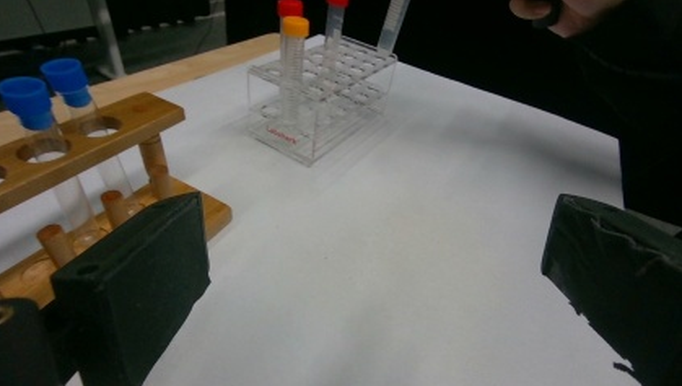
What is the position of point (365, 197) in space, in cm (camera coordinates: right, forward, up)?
(2.2, 31.7, -0.4)

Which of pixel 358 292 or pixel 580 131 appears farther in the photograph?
pixel 580 131

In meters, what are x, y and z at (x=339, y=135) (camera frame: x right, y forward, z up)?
(-0.002, 0.386, 0.062)

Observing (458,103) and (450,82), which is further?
(450,82)

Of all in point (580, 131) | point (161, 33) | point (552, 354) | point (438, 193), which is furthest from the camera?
point (161, 33)

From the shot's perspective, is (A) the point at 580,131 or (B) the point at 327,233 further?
(A) the point at 580,131

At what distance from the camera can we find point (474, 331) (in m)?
0.230

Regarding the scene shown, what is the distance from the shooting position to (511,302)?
0.251 metres

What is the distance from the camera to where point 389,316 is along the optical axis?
23.0 cm

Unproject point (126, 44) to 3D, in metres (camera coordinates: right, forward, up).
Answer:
(-1.212, 1.985, 0.836)

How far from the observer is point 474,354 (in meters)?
0.218

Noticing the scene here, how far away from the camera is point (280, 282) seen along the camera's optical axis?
239 millimetres

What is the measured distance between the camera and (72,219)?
203 millimetres

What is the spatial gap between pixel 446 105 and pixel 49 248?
0.457 m

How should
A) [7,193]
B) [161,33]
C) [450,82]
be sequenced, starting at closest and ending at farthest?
[7,193] → [450,82] → [161,33]

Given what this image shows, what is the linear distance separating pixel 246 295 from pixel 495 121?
1.304ft

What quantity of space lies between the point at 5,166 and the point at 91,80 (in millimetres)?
1826

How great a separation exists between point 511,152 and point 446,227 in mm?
176

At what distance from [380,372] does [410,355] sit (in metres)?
0.023

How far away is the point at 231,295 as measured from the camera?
8.90 inches

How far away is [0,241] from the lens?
9.12 inches

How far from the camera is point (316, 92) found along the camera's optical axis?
0.304 metres

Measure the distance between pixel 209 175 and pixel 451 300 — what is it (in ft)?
0.733
